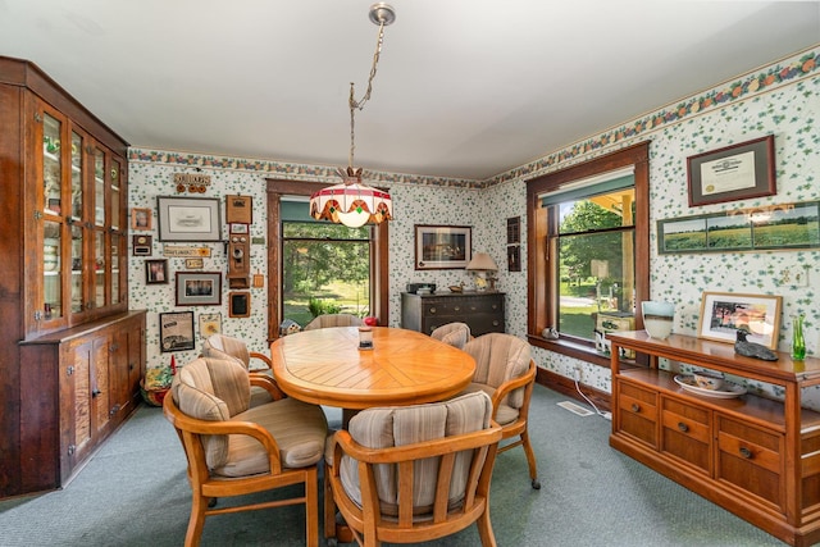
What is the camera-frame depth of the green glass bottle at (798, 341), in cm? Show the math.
Edges: (799, 315), (799, 361)
True size across the view ~ 24.7 cm
Size in the image = 361 - 315 = 46 px
Focal length ~ 380 px
Distance from the camera = focal length * true size / size in the image = 380 * 24.7 / 46 = 204.0 cm
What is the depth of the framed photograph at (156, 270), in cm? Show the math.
Edges: (156, 259), (156, 284)
True size across the view ~ 27.0 cm
Size in the image = 284 - 259 = 25 px
Distance from the camera = focal length * true size / size in the image = 380 * 27.0 / 25 = 410.4 cm
